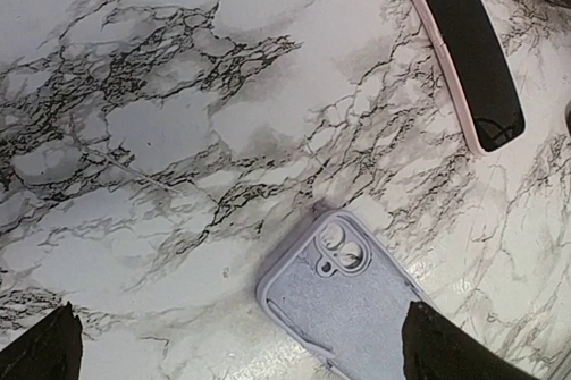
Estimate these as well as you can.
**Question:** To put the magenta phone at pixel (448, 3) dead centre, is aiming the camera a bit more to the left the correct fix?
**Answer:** no

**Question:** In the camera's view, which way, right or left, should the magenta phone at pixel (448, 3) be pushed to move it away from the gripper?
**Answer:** right

